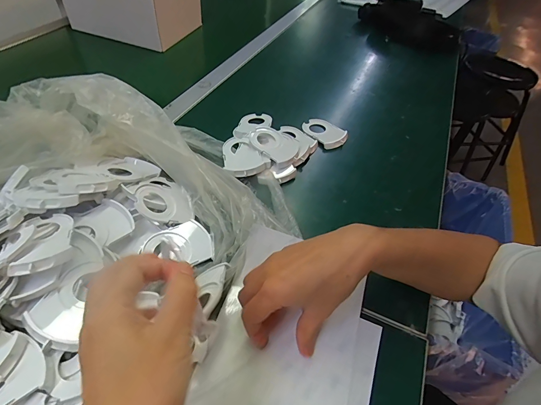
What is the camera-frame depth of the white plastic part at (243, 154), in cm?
48.0
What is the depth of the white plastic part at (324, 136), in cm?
56.3
